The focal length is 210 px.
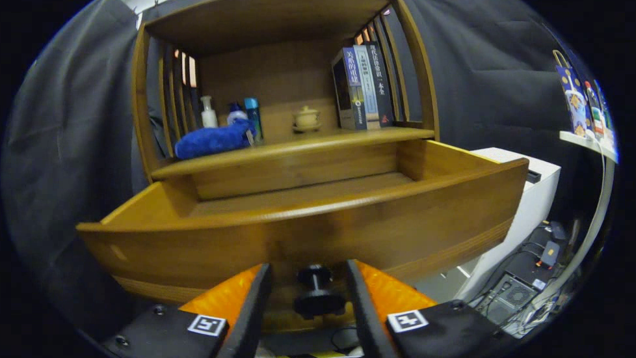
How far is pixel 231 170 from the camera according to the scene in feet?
1.488

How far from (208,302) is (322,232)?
91 mm

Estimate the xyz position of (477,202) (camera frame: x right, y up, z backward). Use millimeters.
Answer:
(152, -25, -161)

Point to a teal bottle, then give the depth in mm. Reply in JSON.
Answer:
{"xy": [253, 113], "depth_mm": 587}

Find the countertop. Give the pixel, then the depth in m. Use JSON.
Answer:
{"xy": [302, 146], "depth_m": 0.347}

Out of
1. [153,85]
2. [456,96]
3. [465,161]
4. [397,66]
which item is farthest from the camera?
[456,96]

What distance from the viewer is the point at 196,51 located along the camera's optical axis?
46.9 centimetres

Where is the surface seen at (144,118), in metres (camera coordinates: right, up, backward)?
(-0.330, 0.137, -0.291)

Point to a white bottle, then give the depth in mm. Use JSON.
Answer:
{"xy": [208, 112], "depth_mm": 567}

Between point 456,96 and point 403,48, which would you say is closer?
point 403,48

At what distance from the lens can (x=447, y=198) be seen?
0.497 feet

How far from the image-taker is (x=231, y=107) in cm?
58.1

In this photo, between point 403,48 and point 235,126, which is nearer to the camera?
point 235,126

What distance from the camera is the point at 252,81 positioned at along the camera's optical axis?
607mm

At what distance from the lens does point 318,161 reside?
47.8 centimetres

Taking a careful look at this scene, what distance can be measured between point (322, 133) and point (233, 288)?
1.555ft

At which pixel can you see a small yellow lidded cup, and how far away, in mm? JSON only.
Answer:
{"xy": [307, 118], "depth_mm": 584}

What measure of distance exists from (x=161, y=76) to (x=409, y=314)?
23.17 inches

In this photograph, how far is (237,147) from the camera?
1.405 feet

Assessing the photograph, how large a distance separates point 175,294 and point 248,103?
0.582 m

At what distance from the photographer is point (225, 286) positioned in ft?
0.337

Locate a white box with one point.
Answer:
[527, 199]
